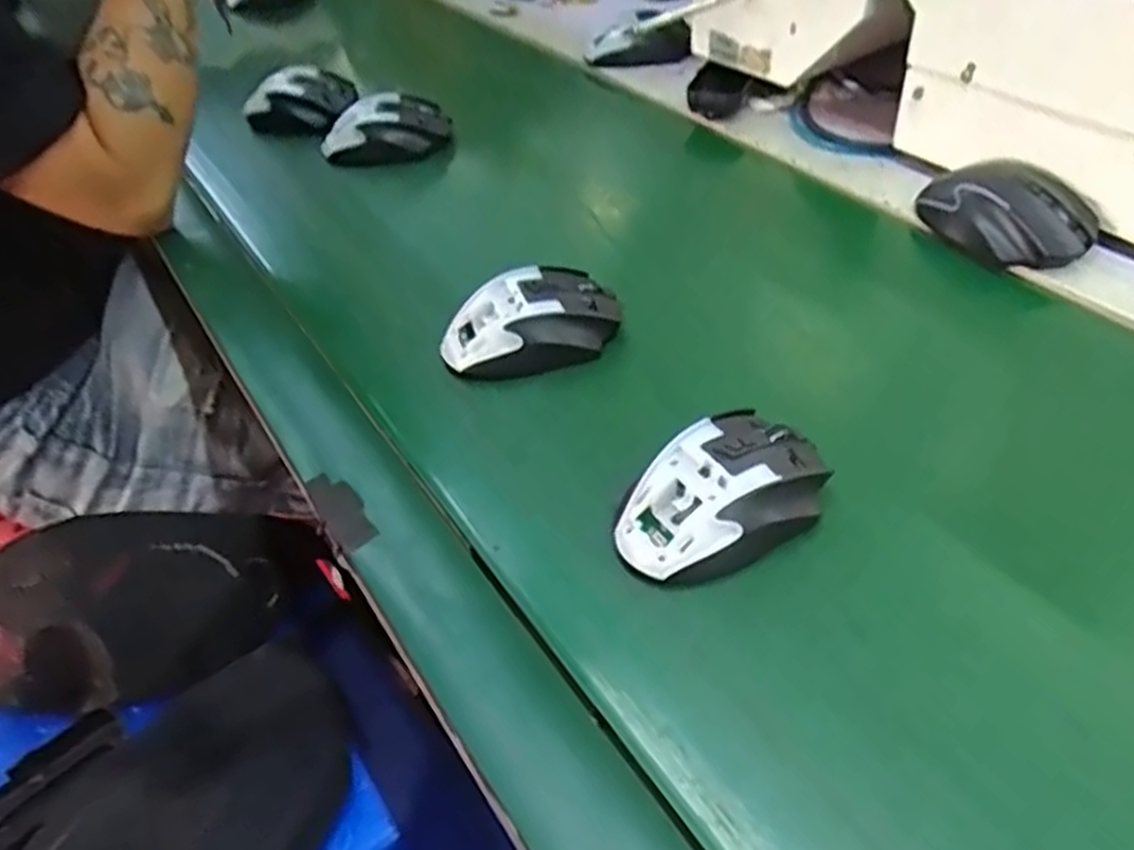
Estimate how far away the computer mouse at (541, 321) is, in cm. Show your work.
Opposite edges: (438, 350), (621, 305)
True size ~ 12.0 cm
Size in pixels = sqrt((621 - 438)**2 + (350 - 305)**2) = 188 px
Focal length ~ 840 px
Distance from the camera = focal length * true size / size in pixels = 840 * 12.0 / 188 = 53.6 cm
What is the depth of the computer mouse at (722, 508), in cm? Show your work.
Opposite edges: (621, 559), (814, 444)
True size ~ 11.2 cm
Size in pixels = sqrt((814 - 621)**2 + (559 - 444)**2) = 225 px
Distance from the camera = focal length * true size / size in pixels = 840 * 11.2 / 225 = 41.8 cm
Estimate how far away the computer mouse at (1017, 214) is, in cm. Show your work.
Opposite edges: (943, 173), (1079, 258)
True size ~ 10.9 cm
Size in pixels = sqrt((1079 - 943)**2 + (258 - 173)**2) = 160 px
Distance from the camera = focal length * true size / size in pixels = 840 * 10.9 / 160 = 57.2 cm
